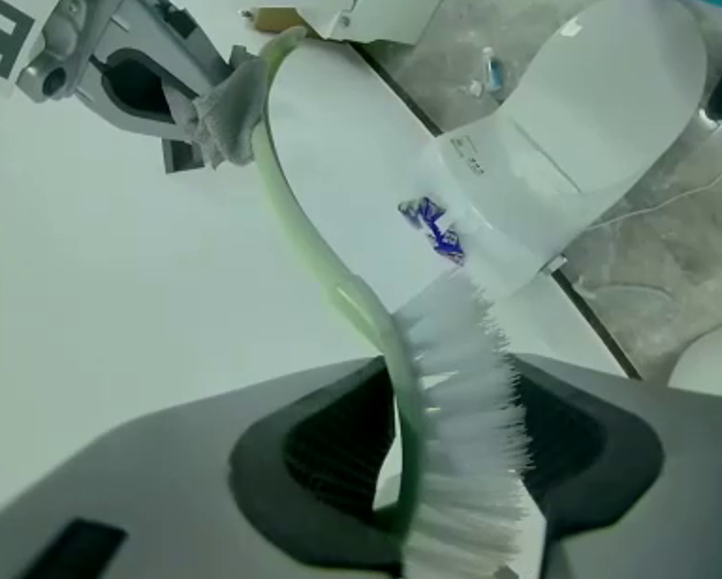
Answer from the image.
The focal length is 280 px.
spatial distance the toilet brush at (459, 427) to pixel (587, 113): 65 cm.
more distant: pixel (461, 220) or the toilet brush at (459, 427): Pixel (461, 220).
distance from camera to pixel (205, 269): 58 cm.
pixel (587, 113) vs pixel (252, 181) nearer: Pixel (587, 113).
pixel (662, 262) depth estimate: 65 cm.
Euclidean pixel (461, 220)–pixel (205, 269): 53 cm.
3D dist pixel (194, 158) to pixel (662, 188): 141 cm.
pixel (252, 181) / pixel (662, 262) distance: 135 cm.
